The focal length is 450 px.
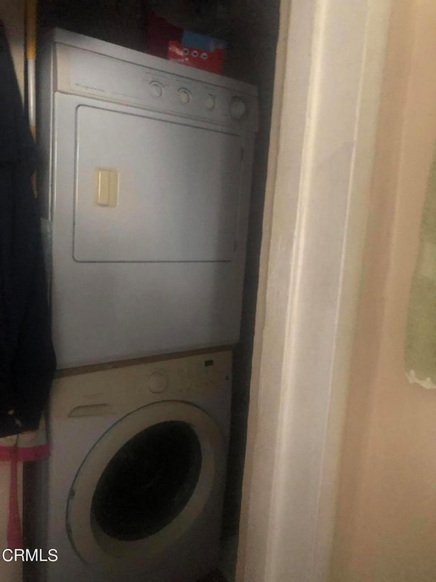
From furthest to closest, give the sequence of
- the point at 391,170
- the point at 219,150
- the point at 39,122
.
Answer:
the point at 219,150
the point at 39,122
the point at 391,170

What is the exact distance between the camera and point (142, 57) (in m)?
1.12

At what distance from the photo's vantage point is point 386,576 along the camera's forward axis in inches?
25.7

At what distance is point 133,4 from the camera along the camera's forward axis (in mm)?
1447

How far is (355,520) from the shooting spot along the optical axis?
2.26 feet

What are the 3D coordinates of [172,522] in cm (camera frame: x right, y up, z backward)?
(-15, -74, -146)

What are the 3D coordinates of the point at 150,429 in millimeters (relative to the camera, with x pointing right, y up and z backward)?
(-202, -416, -1366)

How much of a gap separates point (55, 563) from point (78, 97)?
3.87ft

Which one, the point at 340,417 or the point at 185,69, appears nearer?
the point at 340,417

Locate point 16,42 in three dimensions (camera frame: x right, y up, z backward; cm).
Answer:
(-46, 56, -103)

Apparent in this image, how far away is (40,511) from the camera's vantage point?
48.2 inches

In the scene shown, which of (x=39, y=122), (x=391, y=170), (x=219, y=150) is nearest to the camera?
(x=391, y=170)

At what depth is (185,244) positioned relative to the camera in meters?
1.30

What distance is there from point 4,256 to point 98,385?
411 mm

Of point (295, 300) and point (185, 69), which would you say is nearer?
point (295, 300)

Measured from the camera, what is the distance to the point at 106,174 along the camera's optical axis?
1.12 m

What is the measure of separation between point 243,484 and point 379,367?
30cm

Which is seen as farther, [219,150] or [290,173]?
[219,150]

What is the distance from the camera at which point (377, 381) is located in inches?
25.8

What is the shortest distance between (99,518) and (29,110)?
1.12m

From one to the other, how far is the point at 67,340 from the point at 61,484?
38cm

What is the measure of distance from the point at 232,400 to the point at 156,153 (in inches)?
39.3

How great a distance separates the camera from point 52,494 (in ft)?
3.85
